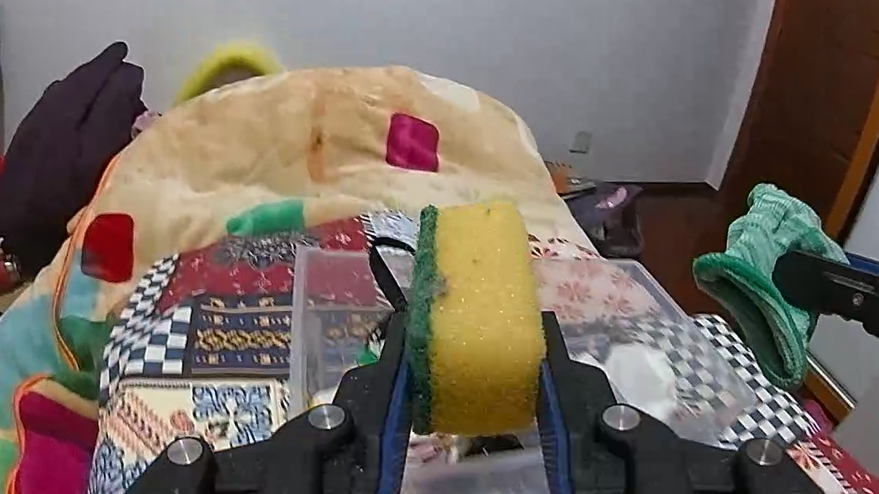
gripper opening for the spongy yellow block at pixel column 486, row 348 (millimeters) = 23
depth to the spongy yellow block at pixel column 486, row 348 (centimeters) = 9.4
